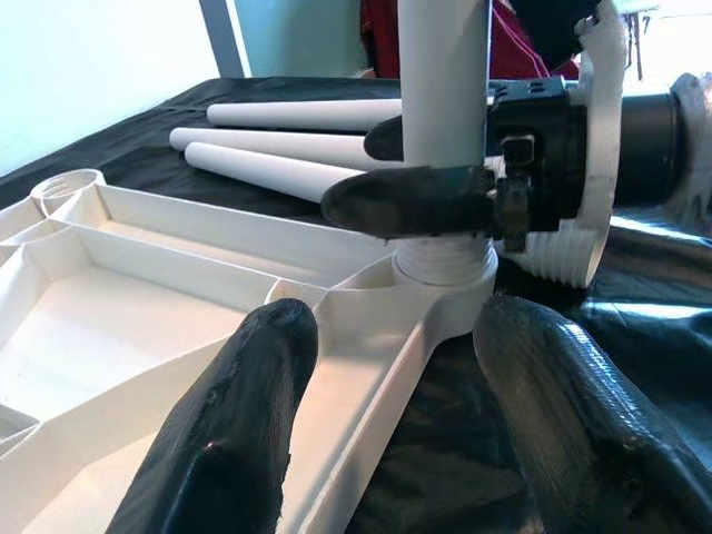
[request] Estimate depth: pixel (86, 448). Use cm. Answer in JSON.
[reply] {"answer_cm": 18.7}
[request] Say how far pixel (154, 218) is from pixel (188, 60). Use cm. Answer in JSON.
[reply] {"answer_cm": 53.6}
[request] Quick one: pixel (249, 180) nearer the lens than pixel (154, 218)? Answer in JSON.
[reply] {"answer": false}
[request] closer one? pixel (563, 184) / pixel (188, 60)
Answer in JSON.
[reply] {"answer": "pixel (563, 184)"}
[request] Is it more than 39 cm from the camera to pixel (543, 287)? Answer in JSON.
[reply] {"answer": false}
